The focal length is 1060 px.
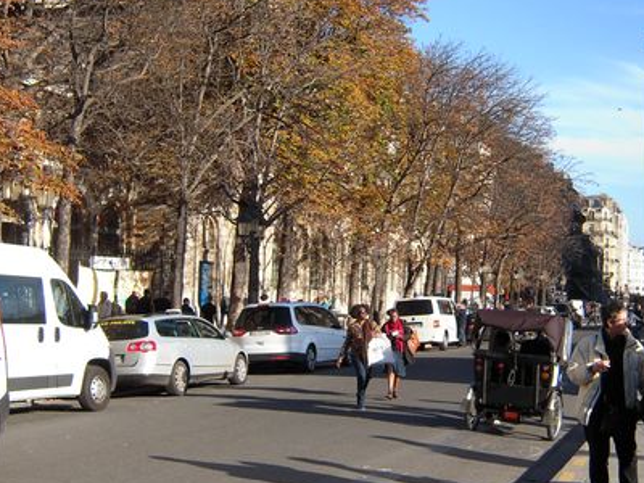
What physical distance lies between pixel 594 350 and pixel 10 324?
837 centimetres

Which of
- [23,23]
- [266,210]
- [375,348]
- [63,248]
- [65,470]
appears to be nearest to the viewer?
[65,470]

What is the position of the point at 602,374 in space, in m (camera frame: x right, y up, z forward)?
(2.30, -1.09, 8.58)

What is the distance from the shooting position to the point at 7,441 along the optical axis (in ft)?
41.5

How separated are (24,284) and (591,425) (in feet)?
30.5

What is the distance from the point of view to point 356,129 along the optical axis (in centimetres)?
3236

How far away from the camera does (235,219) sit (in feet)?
112

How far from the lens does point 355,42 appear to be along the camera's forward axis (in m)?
31.3

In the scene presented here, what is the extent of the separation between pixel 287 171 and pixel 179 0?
839 centimetres

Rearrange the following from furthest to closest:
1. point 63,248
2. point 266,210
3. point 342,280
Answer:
point 342,280 → point 266,210 → point 63,248

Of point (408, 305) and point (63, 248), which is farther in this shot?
point (408, 305)

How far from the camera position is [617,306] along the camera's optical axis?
26.8 ft

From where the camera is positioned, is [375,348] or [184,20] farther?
[184,20]

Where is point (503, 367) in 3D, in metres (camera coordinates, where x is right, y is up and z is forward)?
(2.48, -1.73, 14.39)

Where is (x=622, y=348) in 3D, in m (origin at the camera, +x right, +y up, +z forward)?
(2.44, -0.87, 8.49)

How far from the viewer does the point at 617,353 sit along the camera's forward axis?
847cm

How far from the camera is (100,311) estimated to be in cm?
2717

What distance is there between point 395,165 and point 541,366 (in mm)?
27144

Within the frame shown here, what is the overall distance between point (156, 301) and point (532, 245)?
34.1 metres

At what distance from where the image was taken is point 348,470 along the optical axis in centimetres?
1103

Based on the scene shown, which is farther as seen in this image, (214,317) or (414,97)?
(414,97)

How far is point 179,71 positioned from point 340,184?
8.06 metres

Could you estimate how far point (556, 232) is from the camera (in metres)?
63.9
